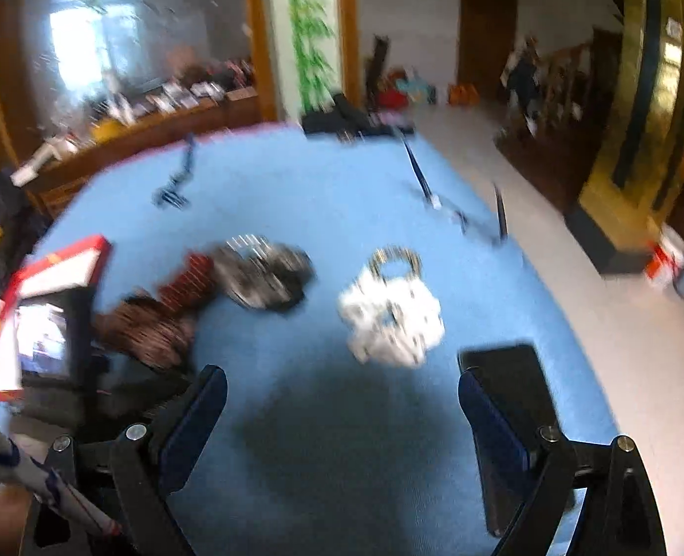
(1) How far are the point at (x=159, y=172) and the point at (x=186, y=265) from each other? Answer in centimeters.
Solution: Approximately 45.4 centimeters.
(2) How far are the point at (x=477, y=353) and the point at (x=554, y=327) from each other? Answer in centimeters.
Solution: Approximately 10.0 centimeters.
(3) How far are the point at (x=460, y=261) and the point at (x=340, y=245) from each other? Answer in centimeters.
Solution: Approximately 13.9 centimeters.
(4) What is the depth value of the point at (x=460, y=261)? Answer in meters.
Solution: That's 0.324 meters.
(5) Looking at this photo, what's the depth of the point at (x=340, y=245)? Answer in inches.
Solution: It's about 13.8 inches away.
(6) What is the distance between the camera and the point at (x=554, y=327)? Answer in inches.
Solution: That's 9.8 inches.
